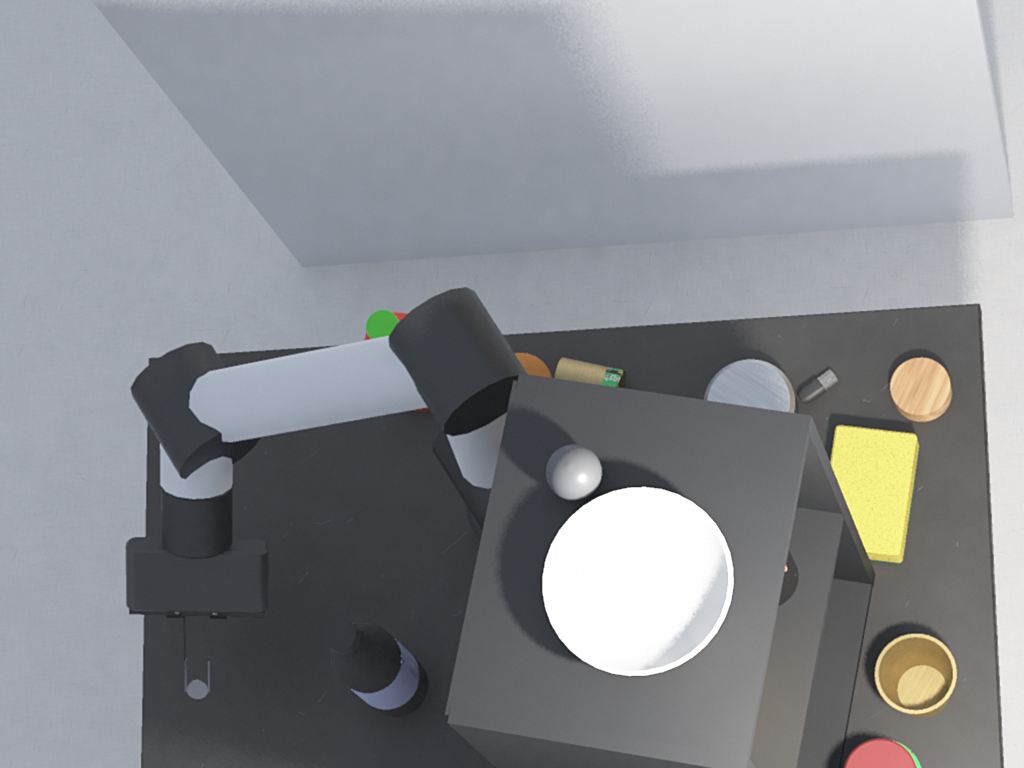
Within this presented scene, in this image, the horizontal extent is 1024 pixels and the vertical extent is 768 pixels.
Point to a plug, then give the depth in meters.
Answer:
(816, 387), 3.342 meters

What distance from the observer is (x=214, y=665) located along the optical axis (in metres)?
3.273

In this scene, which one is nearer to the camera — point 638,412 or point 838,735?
point 638,412

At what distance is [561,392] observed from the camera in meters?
2.825

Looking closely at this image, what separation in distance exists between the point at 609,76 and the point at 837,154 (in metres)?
0.342

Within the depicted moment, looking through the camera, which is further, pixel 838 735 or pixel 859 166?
pixel 859 166

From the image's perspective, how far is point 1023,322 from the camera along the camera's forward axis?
4.011 meters

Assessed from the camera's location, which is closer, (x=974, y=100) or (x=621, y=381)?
(x=621, y=381)

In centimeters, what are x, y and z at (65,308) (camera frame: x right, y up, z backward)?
(-52.2, 8.8, -423.1)

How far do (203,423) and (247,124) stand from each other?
67.8cm

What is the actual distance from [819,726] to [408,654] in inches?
14.82

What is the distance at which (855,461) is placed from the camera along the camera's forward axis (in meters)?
3.288

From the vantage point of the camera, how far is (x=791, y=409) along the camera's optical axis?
10.887 feet

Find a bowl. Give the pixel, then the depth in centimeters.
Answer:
[637, 581], 276.8 centimeters

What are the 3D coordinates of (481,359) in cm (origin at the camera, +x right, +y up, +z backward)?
(-2.5, 2.0, -291.3)

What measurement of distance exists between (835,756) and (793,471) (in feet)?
1.793

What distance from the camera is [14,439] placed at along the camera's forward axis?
4.198 m

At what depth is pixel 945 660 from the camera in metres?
3.207

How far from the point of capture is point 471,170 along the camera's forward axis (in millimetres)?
3877
